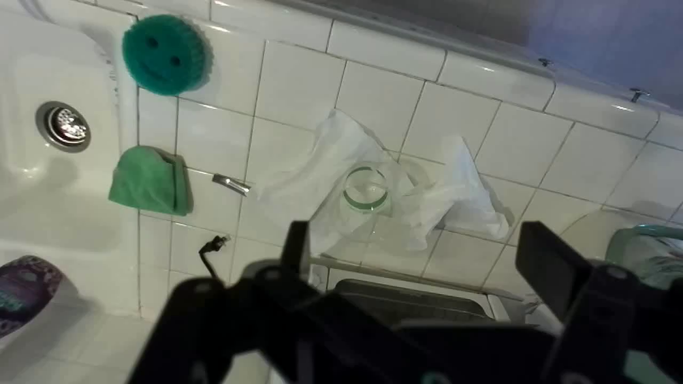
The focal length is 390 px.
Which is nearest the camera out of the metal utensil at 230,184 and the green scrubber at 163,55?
The green scrubber.
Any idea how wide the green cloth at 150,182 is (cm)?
I'd say 12.1 centimeters.
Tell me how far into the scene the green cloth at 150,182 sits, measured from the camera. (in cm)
The depth is 60.8 centimeters.
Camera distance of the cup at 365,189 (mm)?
Around 618 millimeters.
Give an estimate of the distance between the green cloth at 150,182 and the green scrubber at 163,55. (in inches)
My estimate is 8.0 inches.
